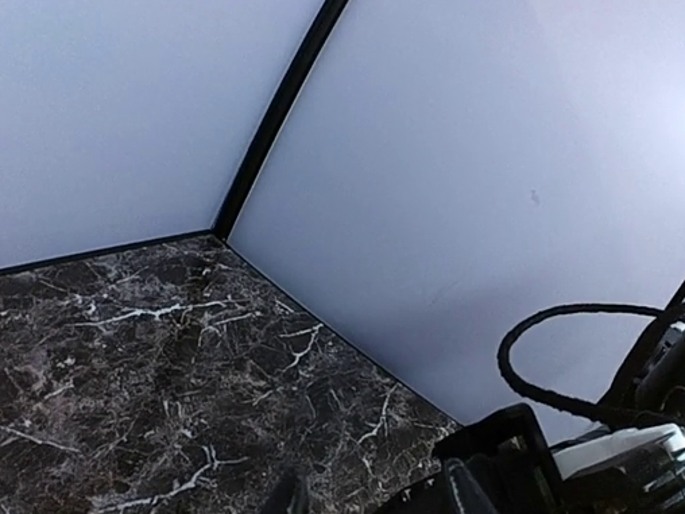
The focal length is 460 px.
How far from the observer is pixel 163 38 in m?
0.56

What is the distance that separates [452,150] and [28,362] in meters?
0.71

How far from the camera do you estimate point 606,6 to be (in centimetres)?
60.1

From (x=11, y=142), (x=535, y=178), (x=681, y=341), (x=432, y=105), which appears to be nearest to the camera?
(x=681, y=341)

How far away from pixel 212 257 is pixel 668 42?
89.8cm

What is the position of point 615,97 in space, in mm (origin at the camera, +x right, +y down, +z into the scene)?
(442, -256, 629)

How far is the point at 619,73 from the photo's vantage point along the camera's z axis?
2.026 feet

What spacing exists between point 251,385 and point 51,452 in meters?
0.30

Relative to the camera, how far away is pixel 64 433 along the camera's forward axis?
1.300ft

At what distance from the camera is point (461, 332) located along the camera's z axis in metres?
0.81

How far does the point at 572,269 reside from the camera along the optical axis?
0.71 m

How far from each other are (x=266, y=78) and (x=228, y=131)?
0.12 metres

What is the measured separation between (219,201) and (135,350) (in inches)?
17.85

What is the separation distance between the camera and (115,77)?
540mm

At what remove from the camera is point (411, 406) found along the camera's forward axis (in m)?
0.75

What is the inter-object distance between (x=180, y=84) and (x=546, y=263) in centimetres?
66.1

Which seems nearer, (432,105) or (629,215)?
(629,215)

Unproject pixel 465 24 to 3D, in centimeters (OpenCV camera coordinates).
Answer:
(21.2, -40.3, 71.5)

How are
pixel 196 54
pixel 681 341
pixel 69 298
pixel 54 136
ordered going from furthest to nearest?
1. pixel 196 54
2. pixel 69 298
3. pixel 54 136
4. pixel 681 341

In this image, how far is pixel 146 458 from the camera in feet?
1.42

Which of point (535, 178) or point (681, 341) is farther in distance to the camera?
point (535, 178)

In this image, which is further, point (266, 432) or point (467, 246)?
point (467, 246)

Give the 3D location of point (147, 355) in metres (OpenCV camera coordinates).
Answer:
(-0.254, 0.129, 0.560)
